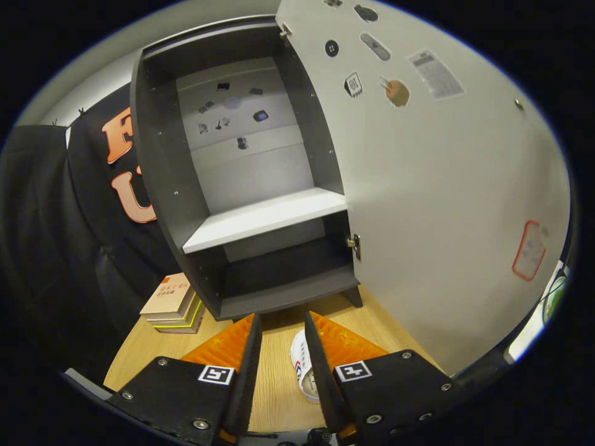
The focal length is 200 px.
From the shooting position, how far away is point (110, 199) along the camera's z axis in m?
0.63

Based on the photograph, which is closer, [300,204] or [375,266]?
[375,266]

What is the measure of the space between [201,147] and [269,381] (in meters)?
0.71

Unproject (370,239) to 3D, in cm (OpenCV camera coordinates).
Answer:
(11.9, 3.0, 31.5)

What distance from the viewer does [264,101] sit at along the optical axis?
0.52m

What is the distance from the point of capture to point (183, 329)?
0.42 m

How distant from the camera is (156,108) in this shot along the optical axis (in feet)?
0.98

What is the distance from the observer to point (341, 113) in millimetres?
261

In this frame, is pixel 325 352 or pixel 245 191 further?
pixel 245 191

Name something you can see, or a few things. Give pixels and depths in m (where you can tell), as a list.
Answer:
- white shoe [302, 365]
- shoe cabinet [170, 186]: 0.339 m
- white shelf [263, 218]: 0.385 m

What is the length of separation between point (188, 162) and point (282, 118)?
1.044 feet

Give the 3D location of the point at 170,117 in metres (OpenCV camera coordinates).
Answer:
(-0.320, -0.322, 0.380)

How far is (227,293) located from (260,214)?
0.744 feet

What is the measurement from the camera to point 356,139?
260 mm

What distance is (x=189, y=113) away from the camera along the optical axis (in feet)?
1.57

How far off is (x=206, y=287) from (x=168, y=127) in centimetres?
43.8

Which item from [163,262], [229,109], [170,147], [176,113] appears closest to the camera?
[170,147]

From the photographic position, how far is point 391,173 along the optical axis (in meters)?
0.22
